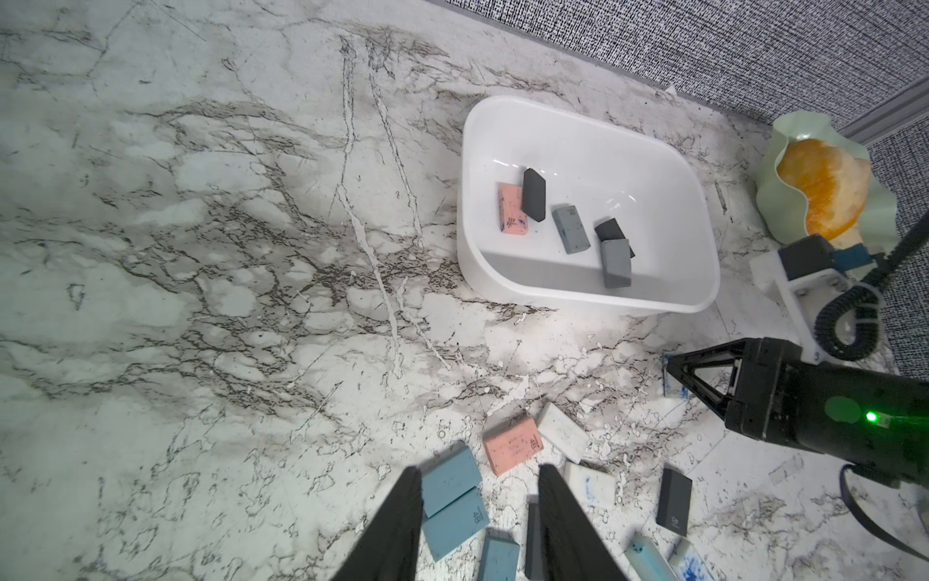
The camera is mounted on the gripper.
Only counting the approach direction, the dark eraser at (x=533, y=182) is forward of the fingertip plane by 26 centimetres.
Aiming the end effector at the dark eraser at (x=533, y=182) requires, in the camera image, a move up.
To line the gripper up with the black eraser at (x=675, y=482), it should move 17 centimetres right and 17 centimetres down.
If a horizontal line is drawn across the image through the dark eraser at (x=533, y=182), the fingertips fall below it.
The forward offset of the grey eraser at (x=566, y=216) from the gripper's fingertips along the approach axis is 25 centimetres.
